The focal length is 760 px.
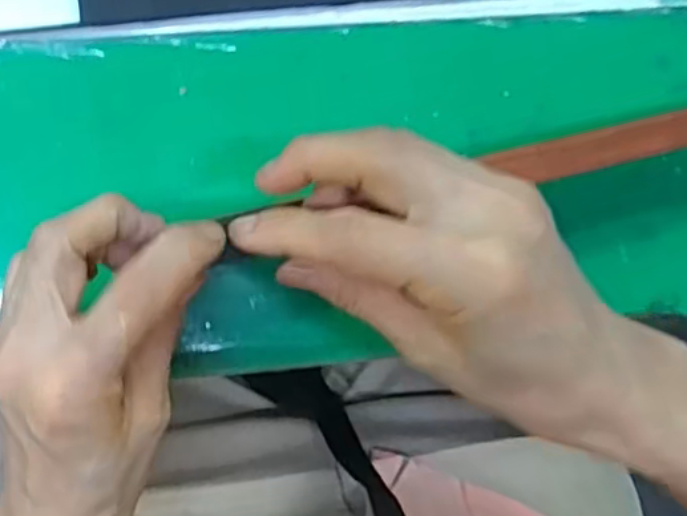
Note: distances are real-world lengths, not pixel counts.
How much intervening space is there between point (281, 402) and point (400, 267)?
273 mm

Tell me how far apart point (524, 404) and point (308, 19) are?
0.616ft

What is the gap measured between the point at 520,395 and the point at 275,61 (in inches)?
6.84

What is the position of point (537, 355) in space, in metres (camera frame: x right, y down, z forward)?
(0.051, 0.026, 0.239)

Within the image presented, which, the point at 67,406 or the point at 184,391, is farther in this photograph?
the point at 184,391

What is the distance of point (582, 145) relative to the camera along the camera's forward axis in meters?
0.323

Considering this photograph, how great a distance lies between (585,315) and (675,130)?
0.127 metres

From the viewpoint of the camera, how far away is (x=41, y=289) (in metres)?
0.227

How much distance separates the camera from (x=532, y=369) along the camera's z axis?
241mm

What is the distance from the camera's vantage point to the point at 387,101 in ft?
1.171

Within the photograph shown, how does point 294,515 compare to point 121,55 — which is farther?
point 294,515

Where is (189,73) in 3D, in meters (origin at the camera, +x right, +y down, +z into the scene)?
(-0.068, -0.082, 0.327)

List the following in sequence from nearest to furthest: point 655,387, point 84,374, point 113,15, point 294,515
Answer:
point 84,374, point 655,387, point 113,15, point 294,515

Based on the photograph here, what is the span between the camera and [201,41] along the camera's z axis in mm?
329

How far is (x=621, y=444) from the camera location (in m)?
0.257

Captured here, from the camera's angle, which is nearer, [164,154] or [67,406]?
[67,406]

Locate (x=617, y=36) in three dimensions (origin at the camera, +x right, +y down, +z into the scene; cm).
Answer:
(12.6, -10.7, 39.4)

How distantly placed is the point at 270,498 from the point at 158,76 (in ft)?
0.811

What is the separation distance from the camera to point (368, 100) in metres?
0.354

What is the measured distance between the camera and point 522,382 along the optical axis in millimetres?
244

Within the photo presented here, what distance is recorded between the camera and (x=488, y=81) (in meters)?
0.373

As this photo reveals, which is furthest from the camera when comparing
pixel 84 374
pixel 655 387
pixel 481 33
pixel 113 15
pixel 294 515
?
pixel 294 515

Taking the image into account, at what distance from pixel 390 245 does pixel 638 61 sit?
0.229m
